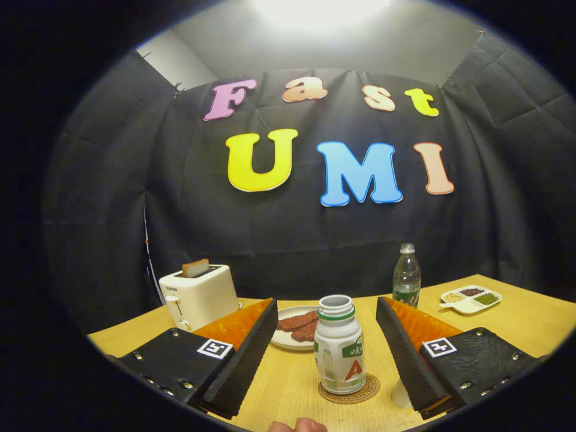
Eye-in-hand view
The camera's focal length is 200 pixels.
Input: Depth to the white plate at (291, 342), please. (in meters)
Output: about 0.30 meters
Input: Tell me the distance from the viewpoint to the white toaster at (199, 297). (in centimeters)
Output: about 35 centimeters
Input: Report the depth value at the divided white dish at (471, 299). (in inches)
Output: about 12 inches
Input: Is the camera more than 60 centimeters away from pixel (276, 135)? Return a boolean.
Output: true
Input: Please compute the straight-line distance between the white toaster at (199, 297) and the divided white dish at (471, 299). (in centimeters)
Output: about 66 centimeters
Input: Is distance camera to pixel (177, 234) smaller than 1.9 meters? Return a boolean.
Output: true
